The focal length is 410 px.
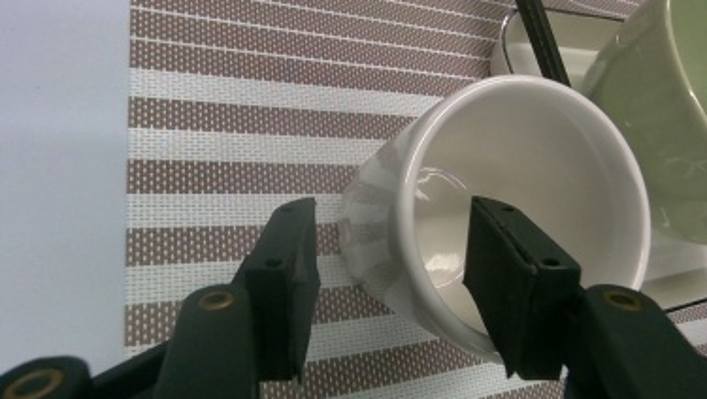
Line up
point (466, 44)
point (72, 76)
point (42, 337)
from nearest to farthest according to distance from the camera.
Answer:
point (42, 337) < point (72, 76) < point (466, 44)

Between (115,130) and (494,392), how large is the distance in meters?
0.16

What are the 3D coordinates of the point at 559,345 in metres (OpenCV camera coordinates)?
(0.034, 0.024, 0.067)

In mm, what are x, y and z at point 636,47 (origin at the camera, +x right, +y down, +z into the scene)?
(105, -56, 152)

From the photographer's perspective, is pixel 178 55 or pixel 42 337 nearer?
pixel 42 337

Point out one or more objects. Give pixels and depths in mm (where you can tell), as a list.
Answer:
- pale green bowl (689, 100): 131 mm
- small white tray (517, 53)
- brown-and-white striped placemat (236, 100): 149 mm
- small white cup (540, 151)

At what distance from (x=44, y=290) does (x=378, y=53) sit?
0.484 feet

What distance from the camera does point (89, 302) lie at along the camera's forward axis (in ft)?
0.38

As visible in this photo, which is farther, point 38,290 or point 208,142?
point 208,142

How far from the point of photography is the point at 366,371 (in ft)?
0.44

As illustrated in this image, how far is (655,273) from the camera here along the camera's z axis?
0.643 feet

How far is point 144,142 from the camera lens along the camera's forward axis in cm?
13.3

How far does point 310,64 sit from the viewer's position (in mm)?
165

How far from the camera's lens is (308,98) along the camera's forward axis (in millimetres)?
160

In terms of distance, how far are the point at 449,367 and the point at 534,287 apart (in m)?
0.09

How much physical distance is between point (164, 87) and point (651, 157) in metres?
0.18

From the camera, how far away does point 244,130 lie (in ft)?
0.48

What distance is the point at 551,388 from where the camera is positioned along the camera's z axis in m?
0.16
